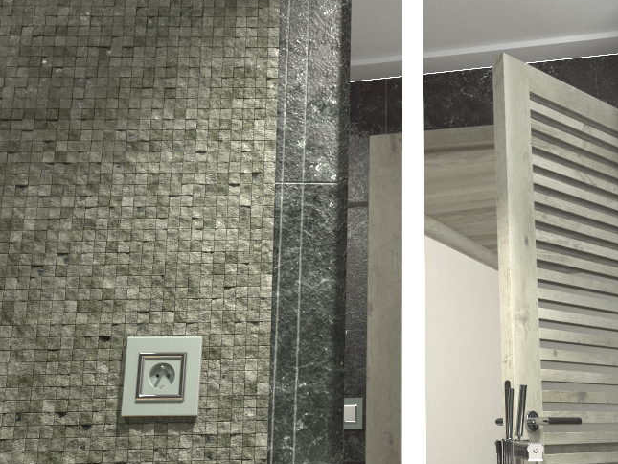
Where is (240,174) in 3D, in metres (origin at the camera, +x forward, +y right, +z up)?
(1.53, -0.12, 0.10)

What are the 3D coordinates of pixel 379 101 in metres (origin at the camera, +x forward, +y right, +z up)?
(1.49, 0.13, 0.23)

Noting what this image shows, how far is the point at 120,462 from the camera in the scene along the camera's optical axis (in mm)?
1435

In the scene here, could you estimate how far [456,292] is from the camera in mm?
1404

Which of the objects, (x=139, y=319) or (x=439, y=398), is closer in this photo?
(x=439, y=398)

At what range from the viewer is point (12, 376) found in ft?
4.87

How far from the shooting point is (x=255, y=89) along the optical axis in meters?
1.57

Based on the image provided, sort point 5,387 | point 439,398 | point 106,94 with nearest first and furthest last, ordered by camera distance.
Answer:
point 439,398
point 5,387
point 106,94

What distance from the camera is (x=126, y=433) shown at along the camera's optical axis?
145cm

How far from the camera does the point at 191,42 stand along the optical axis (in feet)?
5.25

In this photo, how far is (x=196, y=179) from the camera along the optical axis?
5.03ft

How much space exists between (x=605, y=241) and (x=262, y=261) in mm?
599

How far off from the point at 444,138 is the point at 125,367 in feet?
2.18

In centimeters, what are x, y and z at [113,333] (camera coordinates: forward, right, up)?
(149, -32, -17)

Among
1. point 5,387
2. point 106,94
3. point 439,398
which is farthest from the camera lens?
point 106,94

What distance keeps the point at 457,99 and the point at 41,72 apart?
2.49 feet

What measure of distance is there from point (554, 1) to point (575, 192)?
0.37 metres

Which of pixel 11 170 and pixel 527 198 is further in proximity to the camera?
pixel 11 170

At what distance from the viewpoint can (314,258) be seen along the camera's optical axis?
1486mm

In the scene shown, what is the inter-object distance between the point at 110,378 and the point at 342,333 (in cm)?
39

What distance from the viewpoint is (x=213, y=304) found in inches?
58.4

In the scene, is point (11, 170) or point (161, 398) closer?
point (161, 398)

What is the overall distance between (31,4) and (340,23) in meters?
0.57
